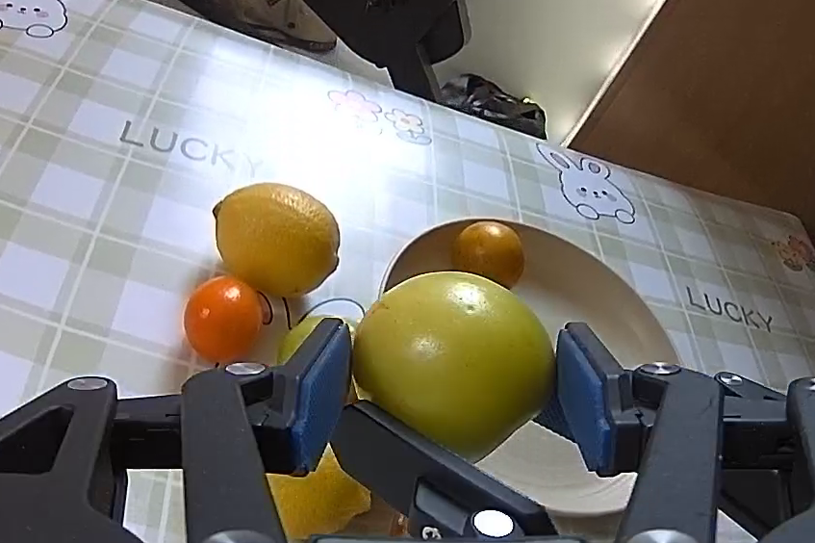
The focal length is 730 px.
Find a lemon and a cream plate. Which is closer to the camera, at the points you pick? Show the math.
Lemon: pixel (279, 240), depth ~ 31.5 cm
Cream plate: pixel (568, 283), depth ~ 42.8 cm
Depths: 31.5 < 42.8
Closer to the camera: lemon
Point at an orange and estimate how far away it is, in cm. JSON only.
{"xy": [225, 309], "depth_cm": 29.0}
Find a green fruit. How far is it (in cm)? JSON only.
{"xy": [450, 352], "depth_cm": 13.3}
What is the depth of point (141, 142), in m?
0.378
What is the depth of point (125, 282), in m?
0.308
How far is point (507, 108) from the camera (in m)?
1.332
